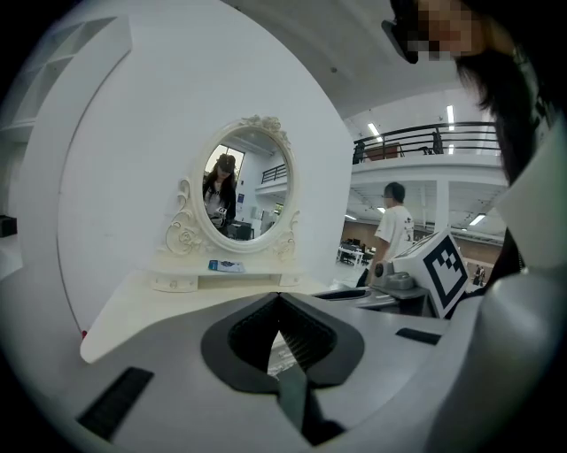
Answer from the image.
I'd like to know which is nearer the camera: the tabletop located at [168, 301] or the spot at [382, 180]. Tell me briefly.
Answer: The tabletop located at [168, 301] is closer to the camera.
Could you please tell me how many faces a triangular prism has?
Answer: Five faces
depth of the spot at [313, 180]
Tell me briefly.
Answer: Depth: 83.1 cm.
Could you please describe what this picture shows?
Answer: A fisheye view from a gripper shows a white vanity with an ornate oval mirror in a large indoor space, with people nearby and a railed upper level in the background.
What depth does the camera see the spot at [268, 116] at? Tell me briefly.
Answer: The depth is 55.1 cm.
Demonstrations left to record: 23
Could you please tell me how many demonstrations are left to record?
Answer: There are 23 demonstrations left to record.
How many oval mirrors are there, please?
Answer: One
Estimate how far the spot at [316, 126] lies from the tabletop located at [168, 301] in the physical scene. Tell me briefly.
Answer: About 123.5 cm apart.
